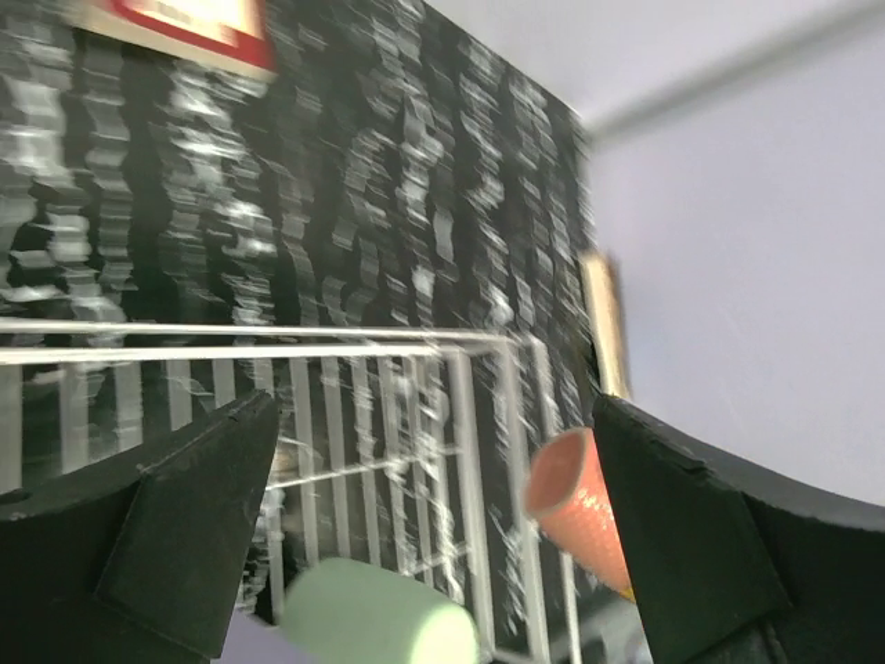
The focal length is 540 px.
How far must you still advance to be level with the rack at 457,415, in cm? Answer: 20.8
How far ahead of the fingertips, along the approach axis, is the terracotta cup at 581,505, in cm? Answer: 2.4
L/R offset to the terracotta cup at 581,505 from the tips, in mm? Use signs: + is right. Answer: 67
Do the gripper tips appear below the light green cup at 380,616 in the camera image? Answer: nope
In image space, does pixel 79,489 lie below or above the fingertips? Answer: below
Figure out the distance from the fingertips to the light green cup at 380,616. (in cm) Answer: 19.1
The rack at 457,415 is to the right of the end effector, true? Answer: yep
